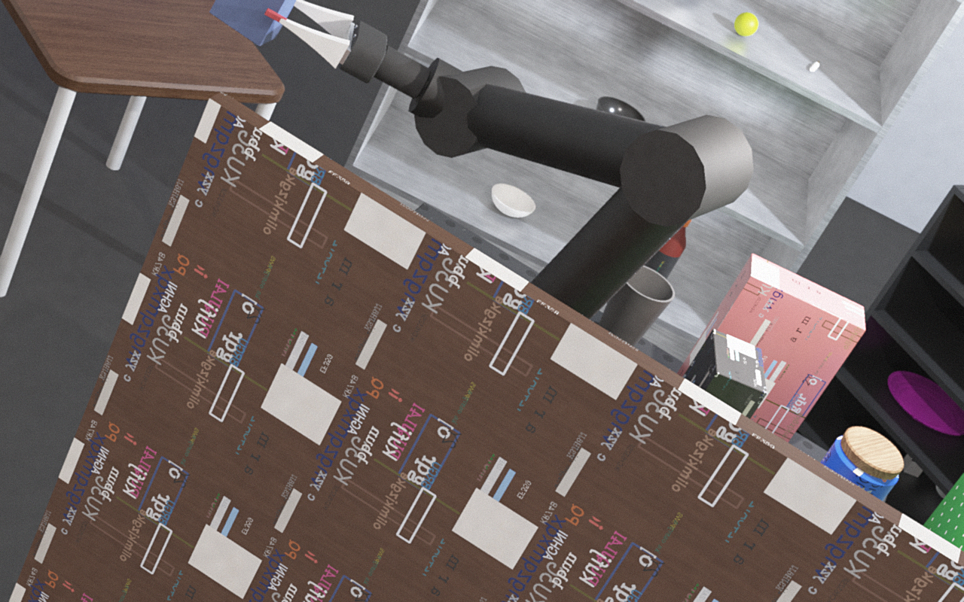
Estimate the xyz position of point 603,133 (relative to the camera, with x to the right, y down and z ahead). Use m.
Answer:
(0.134, -0.185, 1.900)

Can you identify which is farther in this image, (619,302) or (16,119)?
(16,119)

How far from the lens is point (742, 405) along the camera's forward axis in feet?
6.606

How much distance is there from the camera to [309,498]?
1483 mm

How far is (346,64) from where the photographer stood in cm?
210.3

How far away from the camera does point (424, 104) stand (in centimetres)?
213.7

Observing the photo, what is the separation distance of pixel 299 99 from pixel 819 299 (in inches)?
81.24

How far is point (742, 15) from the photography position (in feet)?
10.074

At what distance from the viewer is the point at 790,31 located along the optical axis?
3.221 metres

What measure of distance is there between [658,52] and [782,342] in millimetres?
1287

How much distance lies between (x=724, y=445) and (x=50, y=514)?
2.150ft

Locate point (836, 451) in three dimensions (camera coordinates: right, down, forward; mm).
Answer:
(431, 183, 2098)

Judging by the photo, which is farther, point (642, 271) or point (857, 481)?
point (642, 271)

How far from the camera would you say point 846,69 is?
10.453ft

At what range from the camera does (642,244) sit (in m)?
1.856

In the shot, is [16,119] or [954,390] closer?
[954,390]

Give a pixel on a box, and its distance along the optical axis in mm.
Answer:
[787, 338], 2178 mm

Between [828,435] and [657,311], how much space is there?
133.5 centimetres
